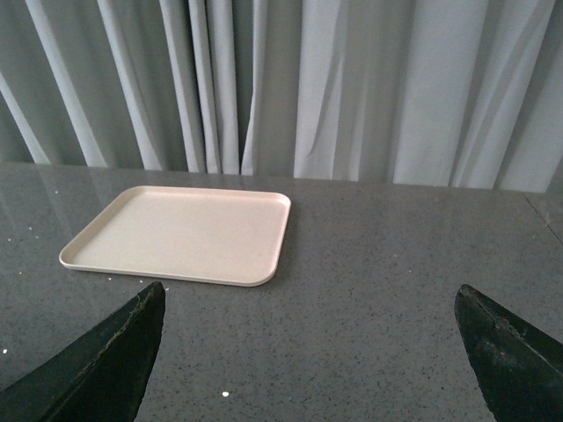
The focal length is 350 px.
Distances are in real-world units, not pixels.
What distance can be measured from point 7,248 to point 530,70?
2.631ft

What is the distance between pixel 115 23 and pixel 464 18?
535 millimetres

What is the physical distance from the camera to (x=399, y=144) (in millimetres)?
619

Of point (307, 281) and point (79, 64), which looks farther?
point (79, 64)

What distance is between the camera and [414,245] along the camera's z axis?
50.3cm

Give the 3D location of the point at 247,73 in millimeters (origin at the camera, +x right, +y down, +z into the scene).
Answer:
(-59, -244, 599)

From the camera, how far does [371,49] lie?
1.753 ft

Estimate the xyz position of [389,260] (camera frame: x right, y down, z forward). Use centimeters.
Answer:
(14.6, 6.2, 47.8)

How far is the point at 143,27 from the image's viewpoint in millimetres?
601

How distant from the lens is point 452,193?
2.073 feet

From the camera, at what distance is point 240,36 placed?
0.569 meters

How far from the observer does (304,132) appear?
2.026ft

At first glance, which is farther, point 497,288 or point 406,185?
point 406,185

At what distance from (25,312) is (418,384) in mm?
438

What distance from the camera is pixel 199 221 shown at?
56.5 centimetres

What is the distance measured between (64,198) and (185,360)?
44.5 cm

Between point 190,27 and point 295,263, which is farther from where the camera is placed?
point 190,27

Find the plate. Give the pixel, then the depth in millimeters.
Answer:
(180, 232), 537 millimeters
